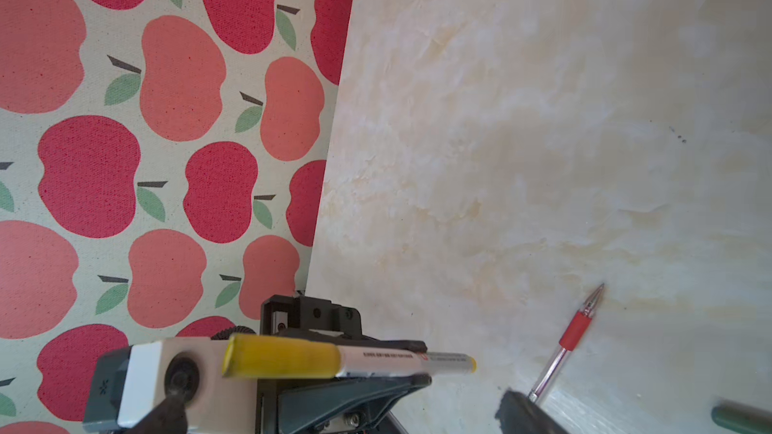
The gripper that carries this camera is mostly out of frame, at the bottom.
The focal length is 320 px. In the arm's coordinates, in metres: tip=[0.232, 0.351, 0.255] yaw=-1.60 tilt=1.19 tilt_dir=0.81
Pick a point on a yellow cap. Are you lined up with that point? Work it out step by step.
Yellow cap: pixel (258, 357)
Where the gripper would land if lowered vertically: (669, 346)
Gap right in the picture ≈ -0.006 m
Gap up in the picture ≈ 0.015 m, ignoring height (the point only appears below the landing spot because of the viewpoint)
Picture right, in the arm's axes = (cos(yaw), sin(yaw)) = (cos(-1.60), sin(-1.60)) = (-0.029, -1.000)
Picture up, in the arm's axes = (-sin(yaw), cos(yaw)) = (1.000, -0.029)
Move = gap right × picture right + gap up × picture up = -0.006 × (-0.029, -1.000) + 0.015 × (1.000, -0.029) = (0.015, 0.006) m
Target = tip + move = (0.232, 0.351) + (0.015, 0.006) = (0.247, 0.357) m
Length of the move = √(0.015² + 0.006²) = 0.016 m
Lined up (within 0.02 m)? 0.016 < 0.02, so yes
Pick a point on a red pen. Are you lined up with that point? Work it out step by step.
Red pen: pixel (578, 325)
Where the gripper would land if lowered vertically: (669, 346)
Gap right in the picture ≈ -0.047 m
Gap up in the picture ≈ 0.011 m
Picture right, in the arm's axes = (cos(yaw), sin(yaw)) = (cos(-1.60), sin(-1.60)) = (-0.029, -1.000)
Picture up, in the arm's axes = (-sin(yaw), cos(yaw)) = (1.000, -0.029)
Move = gap right × picture right + gap up × picture up = -0.047 × (-0.029, -1.000) + 0.011 × (1.000, -0.029) = (0.012, 0.047) m
Target = tip + move = (0.232, 0.351) + (0.012, 0.047) = (0.244, 0.398) m
Length of the move = √(0.012² + 0.047²) = 0.049 m
Lined up (within 0.02 m)? 0.049 ≥ 0.02, so no
